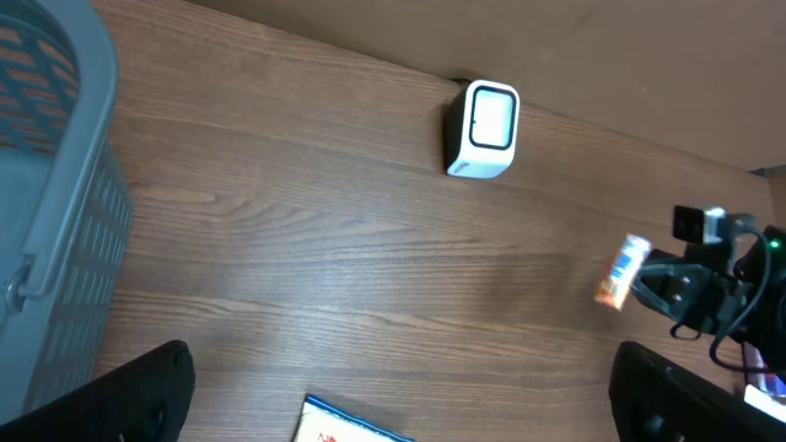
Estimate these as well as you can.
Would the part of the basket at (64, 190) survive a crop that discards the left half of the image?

No.

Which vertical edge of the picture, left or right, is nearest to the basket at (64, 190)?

Left.

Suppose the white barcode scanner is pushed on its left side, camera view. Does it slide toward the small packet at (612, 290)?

Yes.

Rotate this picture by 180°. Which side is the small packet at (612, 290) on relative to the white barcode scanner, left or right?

Left.

